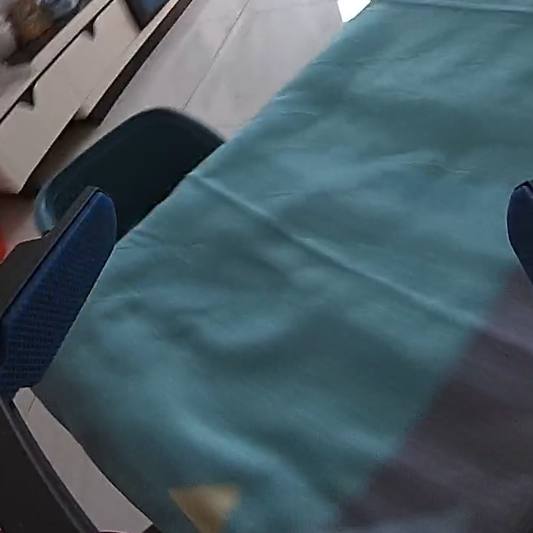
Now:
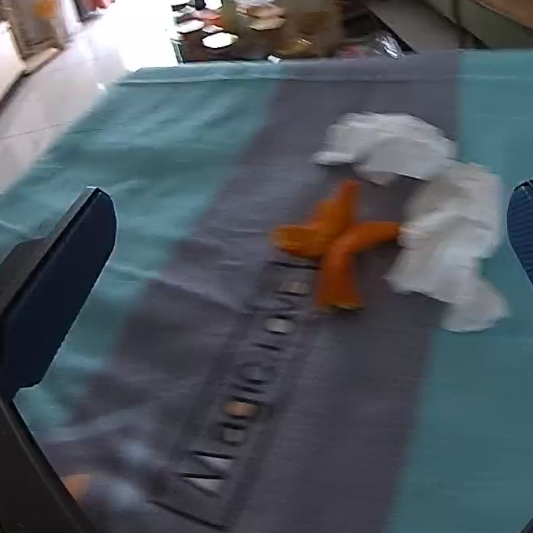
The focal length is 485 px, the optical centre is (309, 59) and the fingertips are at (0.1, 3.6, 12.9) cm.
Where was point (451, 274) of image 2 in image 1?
out of view
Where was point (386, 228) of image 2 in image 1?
out of view
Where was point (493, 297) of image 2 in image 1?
out of view
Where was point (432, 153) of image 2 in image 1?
out of view
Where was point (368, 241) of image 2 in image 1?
out of view
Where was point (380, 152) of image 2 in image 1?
out of view
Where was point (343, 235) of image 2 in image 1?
out of view
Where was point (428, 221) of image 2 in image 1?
out of view
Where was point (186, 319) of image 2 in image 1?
[519, 395]
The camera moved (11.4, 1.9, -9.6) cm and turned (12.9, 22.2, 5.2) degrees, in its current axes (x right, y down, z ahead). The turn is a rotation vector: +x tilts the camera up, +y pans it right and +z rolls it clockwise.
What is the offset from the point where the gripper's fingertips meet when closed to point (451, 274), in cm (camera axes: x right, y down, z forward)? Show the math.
Match in image 1: out of view, so can't triangulate
Estimated depth ≈ 20.2 cm
Right of the camera ≈ 6.6 cm
Down from the camera ≈ 9.9 cm
From the fingertips = (right, down, depth) − fingertips = (6.6, 9.9, 20.2) − (0.1, 3.6, 12.9) = (6.5, 6.3, 7.3) cm
Between the fingers? no
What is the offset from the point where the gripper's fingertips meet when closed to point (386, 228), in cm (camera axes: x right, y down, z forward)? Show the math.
Match in image 1: out of view, so can't triangulate
Estimated depth ≈ 26.3 cm
Right of the camera ≈ 4.4 cm
Down from the camera ≈ 9.7 cm
From the fingertips = (right, down, depth) − fingertips = (4.4, 9.7, 26.3) − (0.1, 3.6, 12.9) = (4.3, 6.1, 13.4) cm
Between the fingers? no
